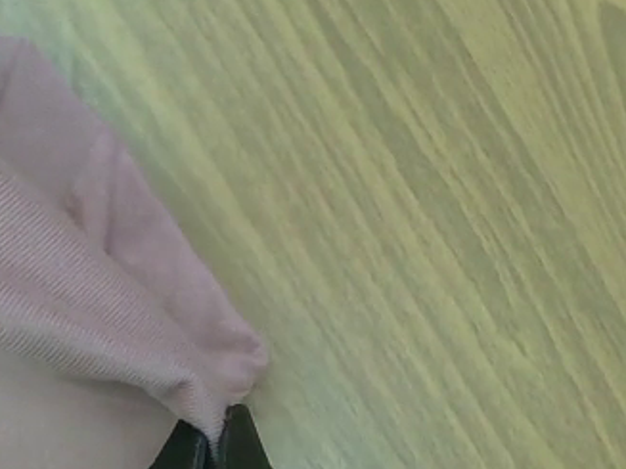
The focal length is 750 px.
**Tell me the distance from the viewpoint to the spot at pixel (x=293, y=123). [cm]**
21.0 cm

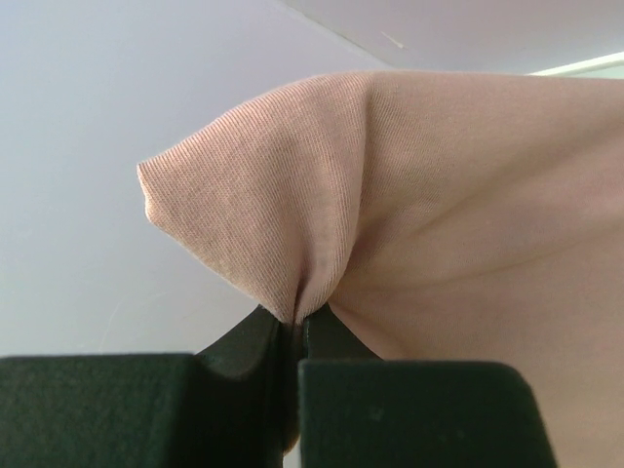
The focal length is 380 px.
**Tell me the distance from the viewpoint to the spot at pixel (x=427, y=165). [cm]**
13.3 cm

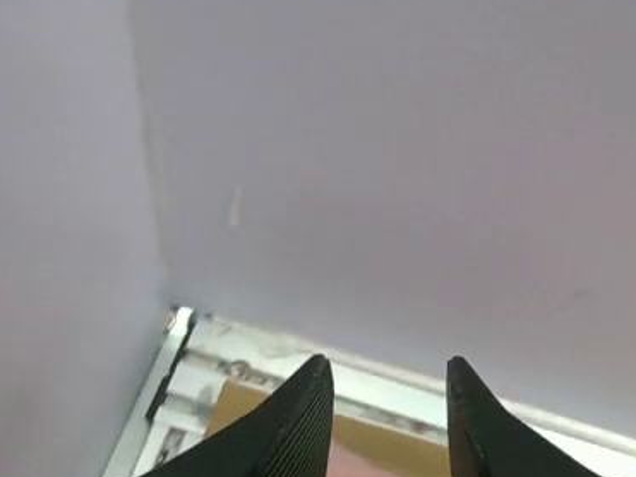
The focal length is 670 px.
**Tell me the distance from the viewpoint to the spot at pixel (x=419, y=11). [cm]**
21.2 cm

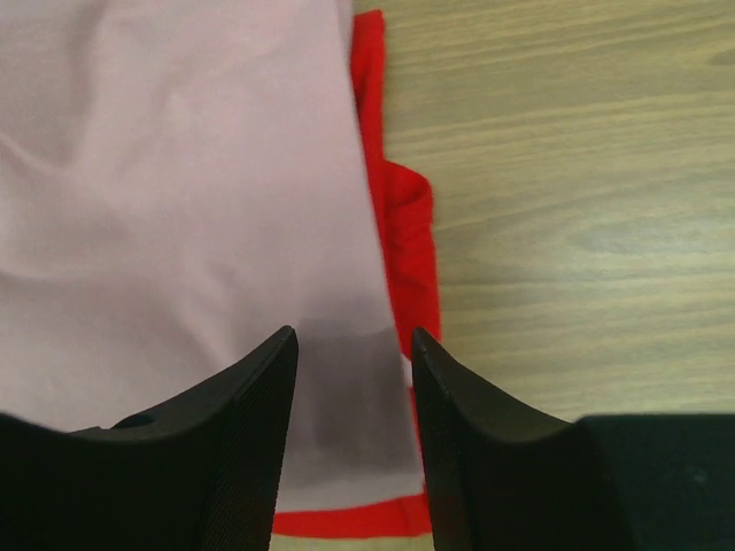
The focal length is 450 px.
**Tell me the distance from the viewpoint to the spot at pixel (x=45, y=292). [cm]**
17.3 cm

